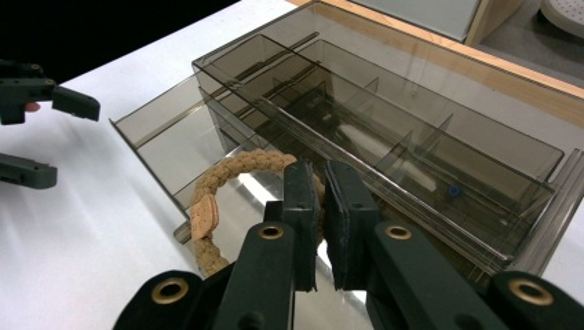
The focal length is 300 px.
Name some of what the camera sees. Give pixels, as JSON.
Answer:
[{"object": "braided ring", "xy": [230, 168]}]

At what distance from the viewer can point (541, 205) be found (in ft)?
0.448

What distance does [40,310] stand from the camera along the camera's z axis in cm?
22.5

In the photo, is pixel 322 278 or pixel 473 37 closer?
pixel 322 278

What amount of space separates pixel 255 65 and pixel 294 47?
0.052 metres

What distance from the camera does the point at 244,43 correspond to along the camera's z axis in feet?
0.778

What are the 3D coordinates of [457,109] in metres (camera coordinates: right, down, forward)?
(0.128, -0.043, 0.230)

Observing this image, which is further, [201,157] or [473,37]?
[473,37]

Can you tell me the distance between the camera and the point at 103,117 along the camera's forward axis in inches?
14.06

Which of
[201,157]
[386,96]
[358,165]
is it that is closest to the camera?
[358,165]

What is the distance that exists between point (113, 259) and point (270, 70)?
20.6cm

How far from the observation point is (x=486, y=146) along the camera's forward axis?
226 millimetres

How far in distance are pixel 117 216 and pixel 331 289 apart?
19.9 cm

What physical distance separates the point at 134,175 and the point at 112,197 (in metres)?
0.029

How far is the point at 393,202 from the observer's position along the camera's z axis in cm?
14.3

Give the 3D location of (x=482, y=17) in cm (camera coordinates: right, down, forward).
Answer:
(78.2, -60.5, 121.4)

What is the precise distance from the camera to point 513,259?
11.8cm

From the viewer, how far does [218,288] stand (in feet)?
0.209
